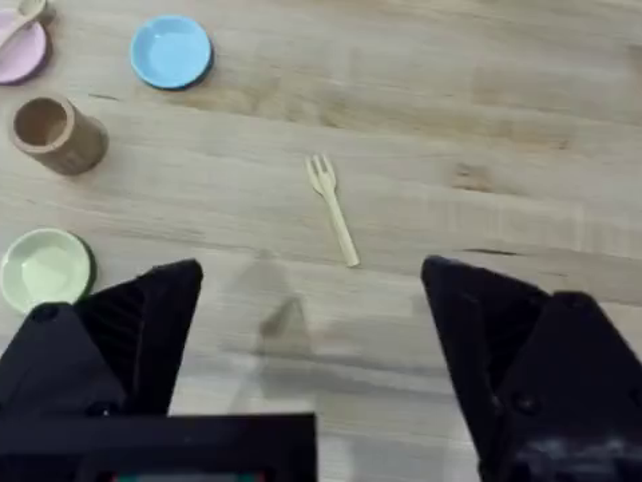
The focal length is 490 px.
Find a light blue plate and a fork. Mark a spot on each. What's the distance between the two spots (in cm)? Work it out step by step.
Light blue plate: pixel (170, 47), depth: about 49.1 cm
Fork: pixel (321, 172), depth: about 46.8 cm
Difference across the image: about 19.8 cm
Depth difference = 49.1 - 46.8 = 2.3 cm
Straight-line distance = sqrt(difference across the image^2 + depth difference^2) = sqrt(19.8^2 + 2.3^2) = 19.9 cm
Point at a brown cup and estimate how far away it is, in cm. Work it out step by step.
Pixel: (59, 135)
Edge pixels: (40, 163), (75, 107)
Apparent size = sqrt((75 - 40)^2 + (163 - 107)^2) = 66 px
Actual size: about 5.8 cm
Distance from the camera = focal length * actual size / apparent size = 490 * 5.8 / 66 = 43.1 cm
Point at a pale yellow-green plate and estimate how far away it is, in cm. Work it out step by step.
Pixel: (44, 269)
Edge pixels: (1, 278), (89, 258)
Apparent size = sqrt((89 - 1)^2 + (278 - 258)^2) = 90 px
Actual size: about 8.0 cm
Distance from the camera = focal length * actual size / apparent size = 490 * 8.0 / 90 = 43.6 cm
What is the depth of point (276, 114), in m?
0.48
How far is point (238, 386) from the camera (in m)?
0.43
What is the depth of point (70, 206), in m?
0.46
